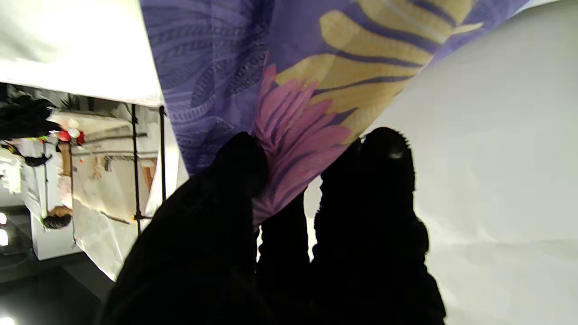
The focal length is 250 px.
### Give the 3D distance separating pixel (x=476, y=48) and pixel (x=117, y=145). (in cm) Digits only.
199

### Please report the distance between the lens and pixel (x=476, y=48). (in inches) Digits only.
15

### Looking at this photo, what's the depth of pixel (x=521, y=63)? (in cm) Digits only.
37

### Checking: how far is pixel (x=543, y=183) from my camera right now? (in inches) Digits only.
15

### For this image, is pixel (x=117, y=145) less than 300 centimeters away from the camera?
yep

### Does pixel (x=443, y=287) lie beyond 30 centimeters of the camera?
yep

